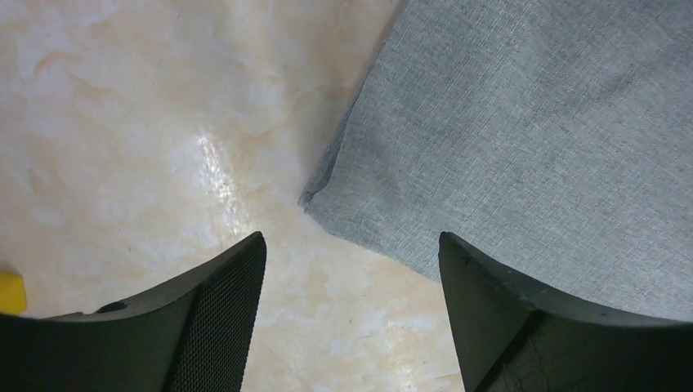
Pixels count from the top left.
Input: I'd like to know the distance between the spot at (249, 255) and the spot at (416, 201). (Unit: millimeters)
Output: It's about 98 mm.
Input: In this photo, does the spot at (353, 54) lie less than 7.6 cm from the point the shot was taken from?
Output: No
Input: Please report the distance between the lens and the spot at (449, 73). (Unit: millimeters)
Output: 165 mm.
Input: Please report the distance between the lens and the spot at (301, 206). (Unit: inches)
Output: The depth is 7.5 in.
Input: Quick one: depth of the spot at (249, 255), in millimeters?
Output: Somewhere near 125 mm.
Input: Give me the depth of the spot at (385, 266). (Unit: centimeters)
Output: It's 20.7 cm away.
